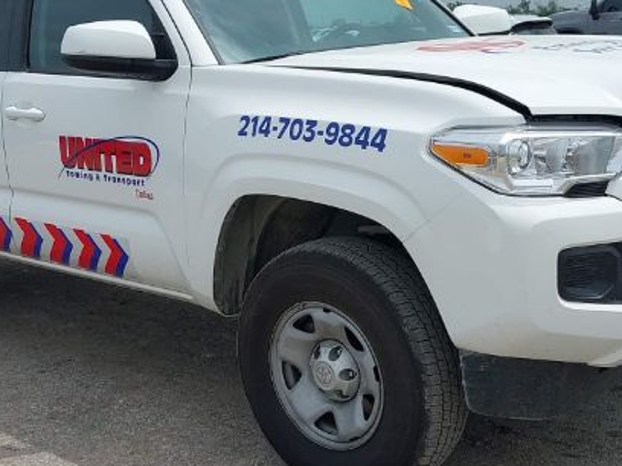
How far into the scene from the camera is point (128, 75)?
12.9ft

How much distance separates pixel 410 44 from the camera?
14.1 feet

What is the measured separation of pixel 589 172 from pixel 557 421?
1446mm

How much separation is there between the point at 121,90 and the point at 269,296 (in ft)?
3.52

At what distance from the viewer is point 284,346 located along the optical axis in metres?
3.64

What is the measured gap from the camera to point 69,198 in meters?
4.44

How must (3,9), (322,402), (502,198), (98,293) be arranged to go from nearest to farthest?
(502,198)
(322,402)
(3,9)
(98,293)

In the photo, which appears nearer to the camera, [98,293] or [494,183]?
[494,183]

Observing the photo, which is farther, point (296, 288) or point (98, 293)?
point (98, 293)

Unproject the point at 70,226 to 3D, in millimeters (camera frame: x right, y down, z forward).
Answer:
(-962, -28, 4429)

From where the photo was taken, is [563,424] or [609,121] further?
[563,424]

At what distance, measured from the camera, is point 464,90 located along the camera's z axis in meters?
3.22

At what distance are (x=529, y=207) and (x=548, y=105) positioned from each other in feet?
1.01

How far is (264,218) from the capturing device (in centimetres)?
386

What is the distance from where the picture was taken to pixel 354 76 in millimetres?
3483

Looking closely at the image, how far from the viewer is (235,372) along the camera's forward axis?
4.92 meters

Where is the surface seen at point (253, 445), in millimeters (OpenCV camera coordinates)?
(-212, 786, 4100)

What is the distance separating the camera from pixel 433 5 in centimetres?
511

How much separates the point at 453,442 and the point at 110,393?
1.84 metres

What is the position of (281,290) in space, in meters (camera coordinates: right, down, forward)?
(-0.10, 0.18, 3.56)

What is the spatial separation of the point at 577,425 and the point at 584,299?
126 centimetres

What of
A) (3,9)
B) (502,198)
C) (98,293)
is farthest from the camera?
(98,293)

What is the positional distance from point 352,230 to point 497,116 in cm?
81
